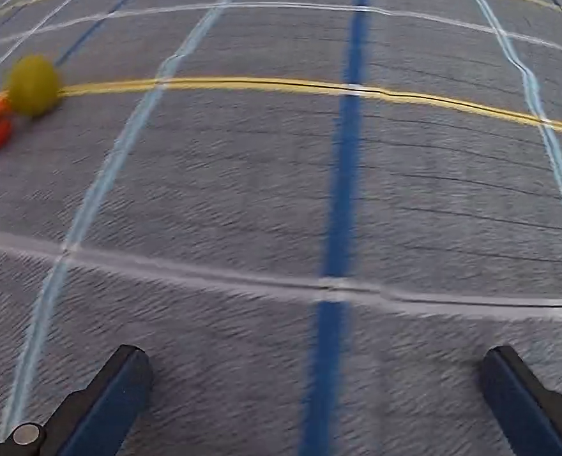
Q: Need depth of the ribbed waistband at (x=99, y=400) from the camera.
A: I don't see a ribbed waistband.
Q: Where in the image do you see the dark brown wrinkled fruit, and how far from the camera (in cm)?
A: I can't tell, because I don't see any dark brown wrinkled fruit.
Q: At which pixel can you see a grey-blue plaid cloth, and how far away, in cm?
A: (x=381, y=198), 14.6cm
